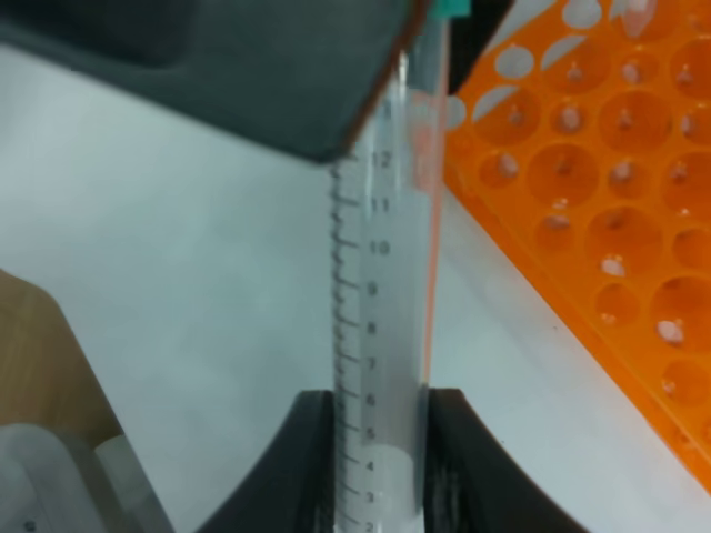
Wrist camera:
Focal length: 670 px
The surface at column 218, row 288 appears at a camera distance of 30.0 cm.
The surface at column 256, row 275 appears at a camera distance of 29.8 cm.
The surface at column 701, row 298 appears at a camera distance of 22.9 cm.
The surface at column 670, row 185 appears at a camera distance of 24.0 cm.
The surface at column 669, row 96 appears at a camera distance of 23.7 cm.
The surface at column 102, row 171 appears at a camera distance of 32.7 cm.
